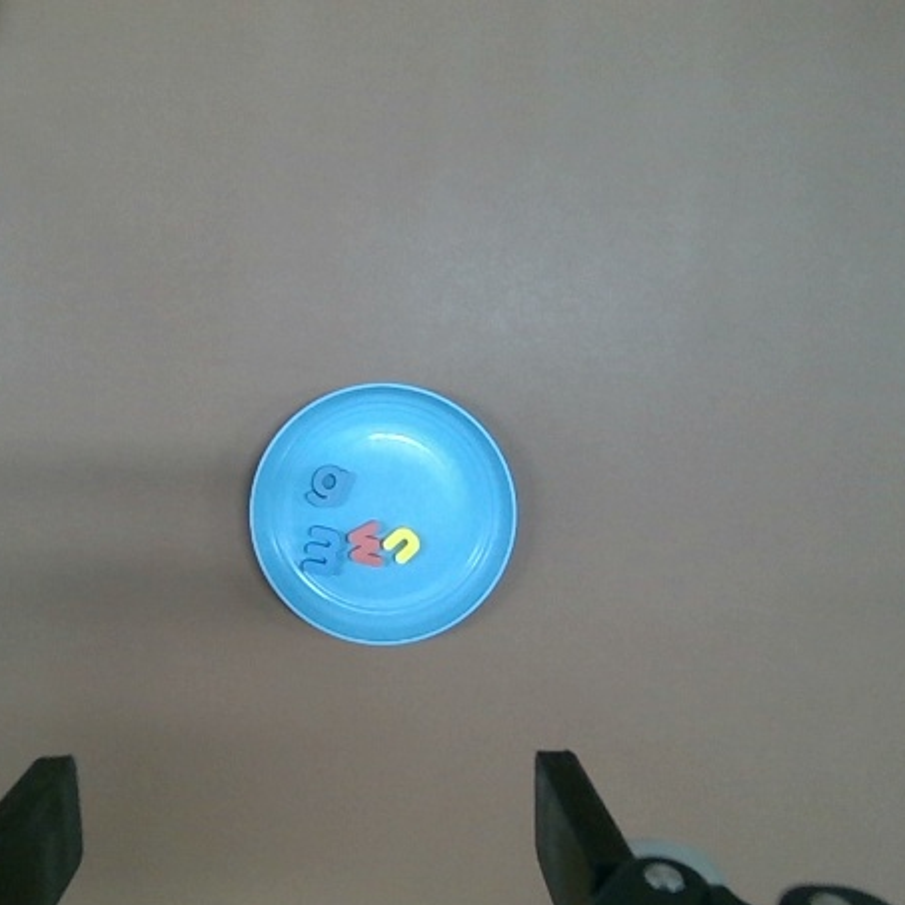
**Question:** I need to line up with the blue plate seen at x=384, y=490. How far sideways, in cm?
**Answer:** right by 3

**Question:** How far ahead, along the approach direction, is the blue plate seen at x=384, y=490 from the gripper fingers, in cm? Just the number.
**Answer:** 42

